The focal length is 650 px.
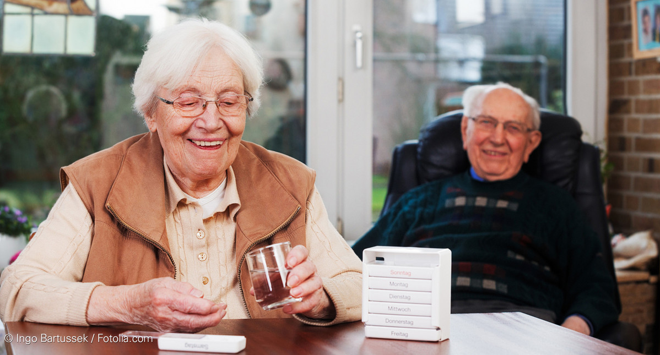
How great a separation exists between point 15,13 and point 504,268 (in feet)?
7.43

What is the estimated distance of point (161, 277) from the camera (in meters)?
1.49

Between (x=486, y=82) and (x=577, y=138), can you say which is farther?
(x=486, y=82)

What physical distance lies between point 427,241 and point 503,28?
1367mm

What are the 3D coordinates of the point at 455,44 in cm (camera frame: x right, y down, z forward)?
(61, -65, 314)

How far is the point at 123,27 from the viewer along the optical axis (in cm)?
285

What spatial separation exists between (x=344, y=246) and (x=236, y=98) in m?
0.45

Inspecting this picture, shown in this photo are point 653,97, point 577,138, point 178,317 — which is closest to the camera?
point 178,317

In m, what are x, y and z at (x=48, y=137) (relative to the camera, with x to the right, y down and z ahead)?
(-1.24, -0.17, 2.83)

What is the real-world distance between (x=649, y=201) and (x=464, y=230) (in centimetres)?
120

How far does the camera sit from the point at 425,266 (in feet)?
3.81

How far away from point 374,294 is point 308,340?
147 mm

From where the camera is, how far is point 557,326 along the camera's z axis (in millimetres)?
1278

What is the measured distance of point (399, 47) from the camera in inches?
121

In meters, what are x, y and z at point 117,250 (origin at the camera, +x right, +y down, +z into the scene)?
(-0.49, 0.17, 1.48)

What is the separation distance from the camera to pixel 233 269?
62.0 inches

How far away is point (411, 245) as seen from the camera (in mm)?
2399

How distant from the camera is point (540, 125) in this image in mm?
2588

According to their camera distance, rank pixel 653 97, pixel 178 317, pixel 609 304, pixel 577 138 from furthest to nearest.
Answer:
1. pixel 653 97
2. pixel 577 138
3. pixel 609 304
4. pixel 178 317

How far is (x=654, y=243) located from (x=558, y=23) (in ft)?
3.88

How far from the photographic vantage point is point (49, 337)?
1.17 metres

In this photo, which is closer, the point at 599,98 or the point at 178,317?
the point at 178,317

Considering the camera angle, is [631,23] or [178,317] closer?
[178,317]
